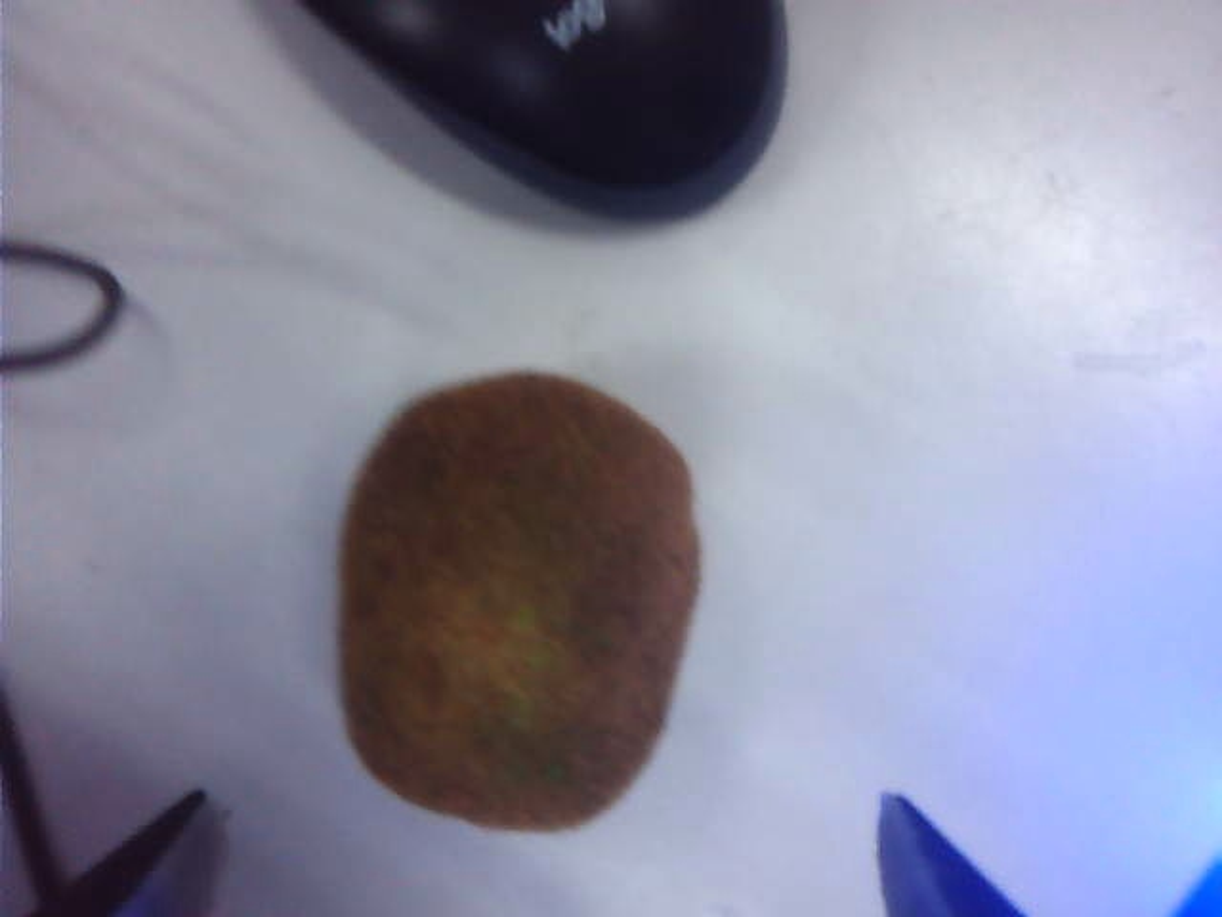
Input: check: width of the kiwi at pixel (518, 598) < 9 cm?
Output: Yes.
